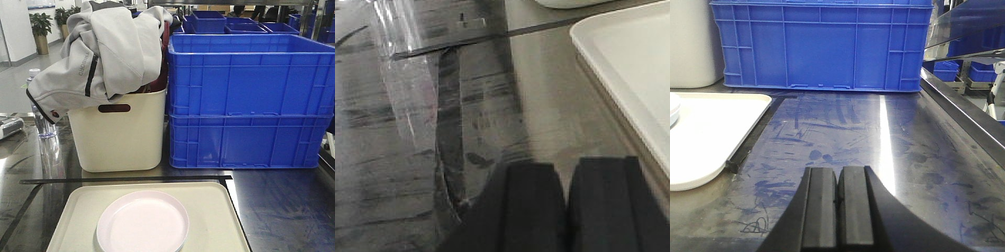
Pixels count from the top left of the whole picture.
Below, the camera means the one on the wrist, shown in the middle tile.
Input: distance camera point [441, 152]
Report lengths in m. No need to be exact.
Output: 0.33 m
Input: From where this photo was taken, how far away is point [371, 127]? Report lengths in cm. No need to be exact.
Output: 38 cm
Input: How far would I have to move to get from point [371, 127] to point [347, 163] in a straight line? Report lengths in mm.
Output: 42 mm
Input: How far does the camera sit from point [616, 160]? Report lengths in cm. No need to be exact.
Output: 11 cm
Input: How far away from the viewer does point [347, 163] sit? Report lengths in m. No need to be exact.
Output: 0.34 m
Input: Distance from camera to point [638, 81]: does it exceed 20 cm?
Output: Yes
